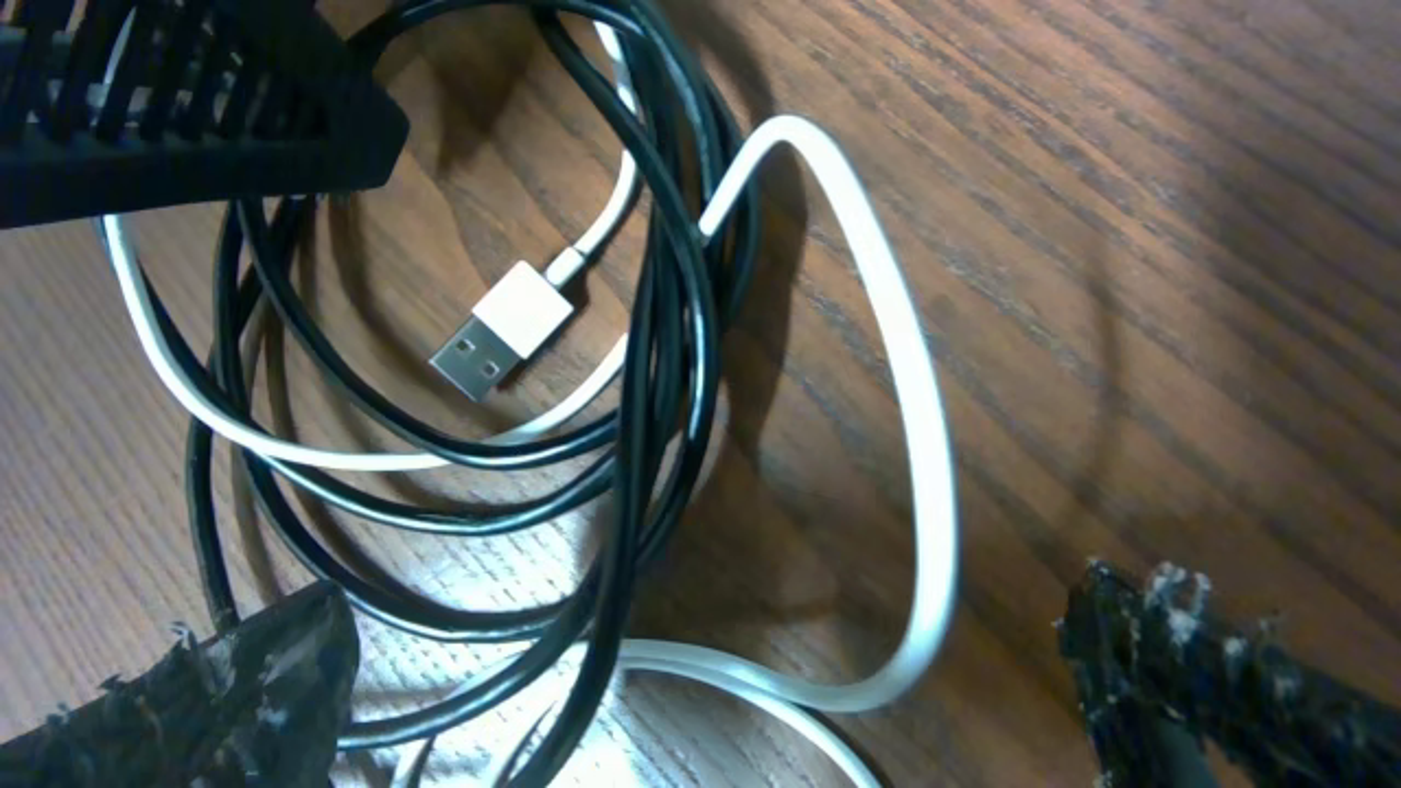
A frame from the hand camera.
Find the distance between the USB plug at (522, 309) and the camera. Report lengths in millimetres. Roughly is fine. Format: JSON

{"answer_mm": 138}

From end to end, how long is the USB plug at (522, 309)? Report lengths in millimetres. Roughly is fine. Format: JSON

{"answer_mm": 28}

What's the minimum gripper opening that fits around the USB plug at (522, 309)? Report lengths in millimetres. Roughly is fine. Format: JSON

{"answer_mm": 15}

